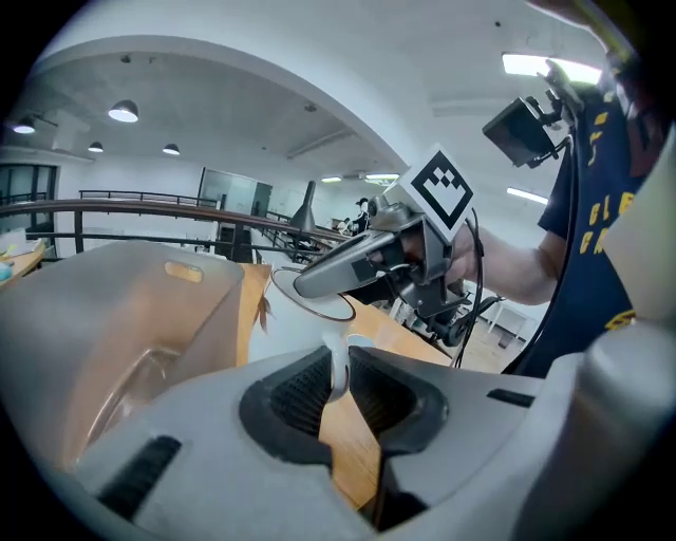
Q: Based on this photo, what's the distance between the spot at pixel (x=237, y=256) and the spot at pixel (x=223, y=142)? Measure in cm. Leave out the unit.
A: 529.3
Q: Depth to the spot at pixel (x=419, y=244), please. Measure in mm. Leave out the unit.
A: 132
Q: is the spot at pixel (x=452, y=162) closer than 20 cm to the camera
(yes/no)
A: Yes.
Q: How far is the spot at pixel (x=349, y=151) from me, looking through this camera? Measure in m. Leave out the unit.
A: 3.952
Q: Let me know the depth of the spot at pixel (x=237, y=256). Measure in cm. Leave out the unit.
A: 108.6
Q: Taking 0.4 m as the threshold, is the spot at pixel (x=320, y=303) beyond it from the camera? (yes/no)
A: No.
